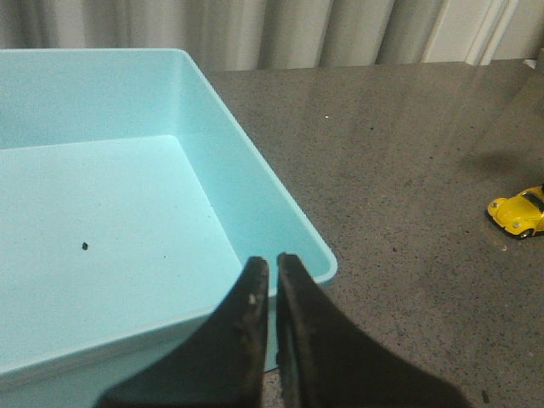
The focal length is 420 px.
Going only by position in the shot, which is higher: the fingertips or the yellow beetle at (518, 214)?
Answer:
the yellow beetle at (518, 214)
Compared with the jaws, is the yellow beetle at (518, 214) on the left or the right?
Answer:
right
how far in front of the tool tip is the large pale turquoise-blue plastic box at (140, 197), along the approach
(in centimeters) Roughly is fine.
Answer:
26
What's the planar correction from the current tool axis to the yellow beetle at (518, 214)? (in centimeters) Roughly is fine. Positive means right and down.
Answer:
27, 11
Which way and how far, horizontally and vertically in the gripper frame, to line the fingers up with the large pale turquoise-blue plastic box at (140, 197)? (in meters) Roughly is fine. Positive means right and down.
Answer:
-0.12, 0.07
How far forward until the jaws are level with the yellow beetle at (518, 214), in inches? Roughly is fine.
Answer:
12
